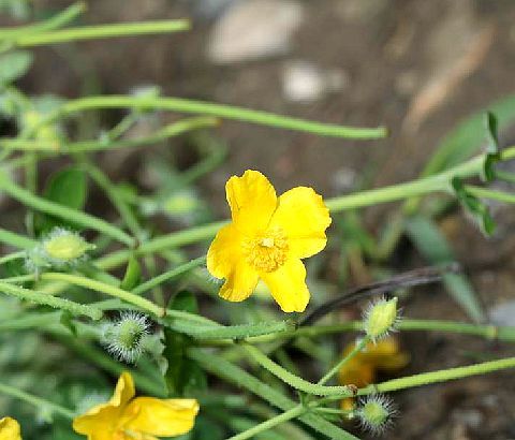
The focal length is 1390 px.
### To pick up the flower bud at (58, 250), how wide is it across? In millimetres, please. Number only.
8

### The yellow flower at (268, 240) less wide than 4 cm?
Yes.

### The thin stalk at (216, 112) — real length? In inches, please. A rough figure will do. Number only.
3

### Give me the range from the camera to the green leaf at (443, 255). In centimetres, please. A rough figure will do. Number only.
42

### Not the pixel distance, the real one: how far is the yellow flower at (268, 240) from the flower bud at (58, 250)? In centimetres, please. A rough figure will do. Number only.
5

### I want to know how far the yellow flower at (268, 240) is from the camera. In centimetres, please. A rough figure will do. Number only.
30

